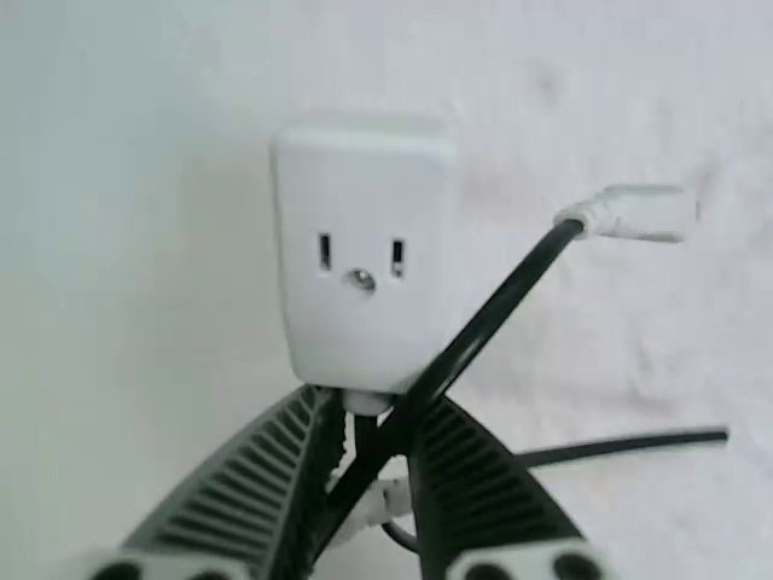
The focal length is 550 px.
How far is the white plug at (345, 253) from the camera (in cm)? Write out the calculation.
True span ≈ 3.1 cm
Opposite edges: (279, 253), (446, 253)
Span in the image = 446 − 279 = 167 px
Distance from the camera = focal length × true span ÷ span in the image = 550 × 3.1 ÷ 167 = 10.2 cm
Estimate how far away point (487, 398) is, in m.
0.231
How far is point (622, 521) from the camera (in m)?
0.218
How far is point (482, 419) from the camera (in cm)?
23.3
